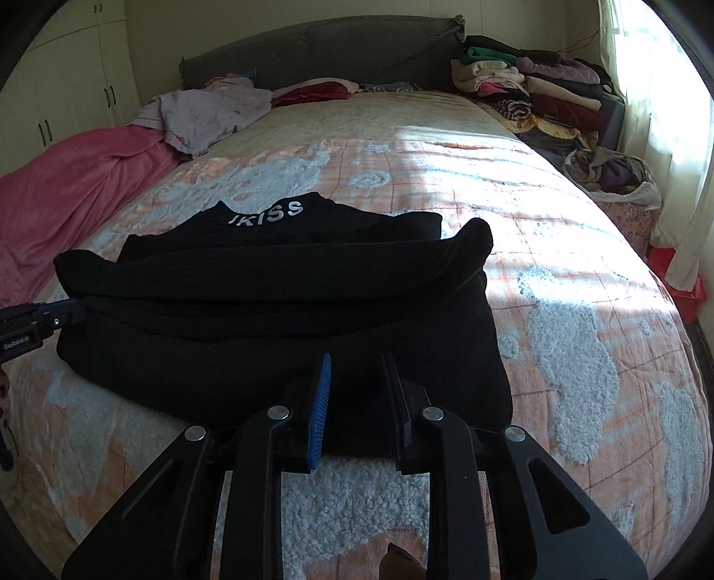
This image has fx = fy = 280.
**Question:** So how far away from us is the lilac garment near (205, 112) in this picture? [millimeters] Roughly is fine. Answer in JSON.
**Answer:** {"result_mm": 763}

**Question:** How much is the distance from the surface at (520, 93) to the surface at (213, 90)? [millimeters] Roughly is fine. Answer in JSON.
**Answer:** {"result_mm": 1646}

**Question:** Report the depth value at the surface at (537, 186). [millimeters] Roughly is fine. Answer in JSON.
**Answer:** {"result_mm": 356}

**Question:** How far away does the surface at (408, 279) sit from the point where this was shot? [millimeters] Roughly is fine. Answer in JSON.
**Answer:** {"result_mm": 169}

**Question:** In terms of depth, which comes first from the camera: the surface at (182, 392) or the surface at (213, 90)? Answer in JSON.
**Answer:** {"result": "surface at (182, 392)"}

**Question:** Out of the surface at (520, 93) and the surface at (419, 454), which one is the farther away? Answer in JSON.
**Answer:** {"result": "surface at (520, 93)"}

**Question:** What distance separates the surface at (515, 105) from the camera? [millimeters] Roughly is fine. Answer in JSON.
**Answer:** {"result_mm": 974}

